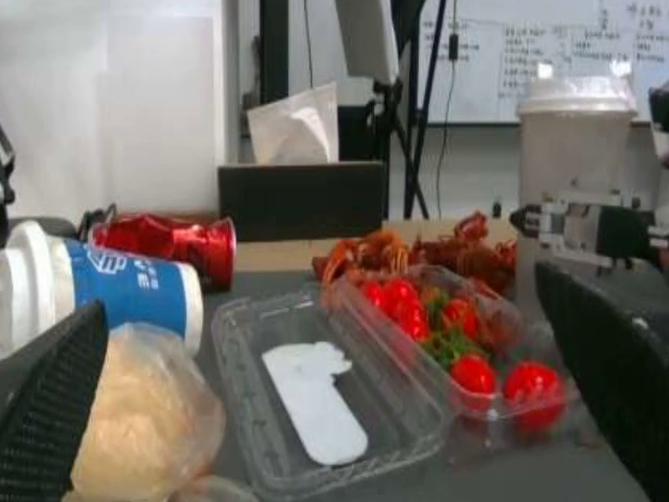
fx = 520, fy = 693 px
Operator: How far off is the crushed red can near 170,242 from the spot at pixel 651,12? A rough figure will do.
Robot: 292 cm
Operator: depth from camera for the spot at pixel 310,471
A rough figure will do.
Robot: 27 cm
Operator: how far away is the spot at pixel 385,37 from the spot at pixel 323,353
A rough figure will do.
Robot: 99 cm
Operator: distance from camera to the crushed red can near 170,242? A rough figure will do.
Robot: 48 cm
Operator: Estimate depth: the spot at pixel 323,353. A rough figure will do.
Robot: 38 cm
